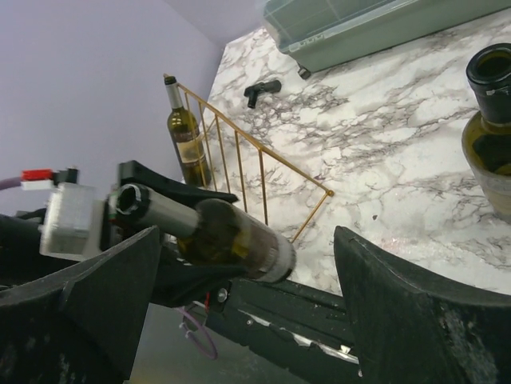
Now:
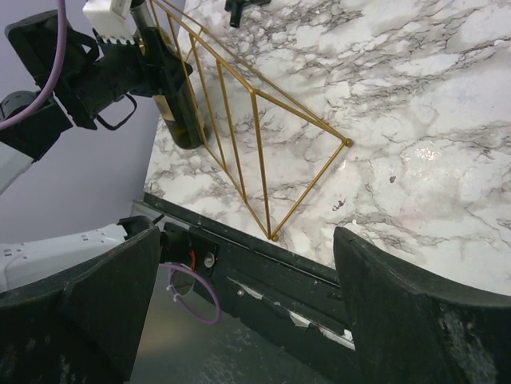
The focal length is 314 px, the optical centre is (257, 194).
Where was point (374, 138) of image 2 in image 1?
[360, 187]
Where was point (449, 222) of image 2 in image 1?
[418, 247]
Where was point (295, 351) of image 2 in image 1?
[298, 371]
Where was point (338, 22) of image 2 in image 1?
[330, 106]
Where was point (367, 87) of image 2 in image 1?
[353, 151]
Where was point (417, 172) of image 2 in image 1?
[393, 211]
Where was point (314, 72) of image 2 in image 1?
[313, 140]
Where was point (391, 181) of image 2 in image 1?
[374, 218]
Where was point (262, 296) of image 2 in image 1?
[269, 323]
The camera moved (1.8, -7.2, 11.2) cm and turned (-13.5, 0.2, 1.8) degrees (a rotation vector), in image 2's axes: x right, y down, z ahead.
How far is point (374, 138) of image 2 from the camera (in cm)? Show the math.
Match in image 1: (360, 187)
Lens distortion: small
With the camera's turn undone = (360, 187) rotated by (13.5, -0.2, -1.8) degrees = (361, 108)
Shift in y = 108 − 138 = -30 px
Pixels from centre = 108 − 194 = -86 px
Depth = (focal length × move down − pixels from centre × move ahead) / shift = (314 × (-7.2) − (-86) × 11.2) / (-30) = (-2260.8 − (-963.2)) / (-30) = -1297.6 / (-30) = 43.3 cm
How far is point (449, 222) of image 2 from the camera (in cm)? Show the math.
Match in image 1: (418, 247)
Lens distortion: small
With the camera's turn undone = (418, 247) rotated by (13.5, -0.2, -1.8) degrees = (415, 167)
Shift in y = 167 − 222 = -55 px
Pixels from centre = 167 − 194 = -27 px
Depth = (focal length × move down − pixels from centre × move ahead) / shift = (314 × (-7.2) − (-27) × 11.2) / (-55) = (-2260.8 − (-302.4)) / (-55) = -1958.4 / (-55) = 35.6 cm
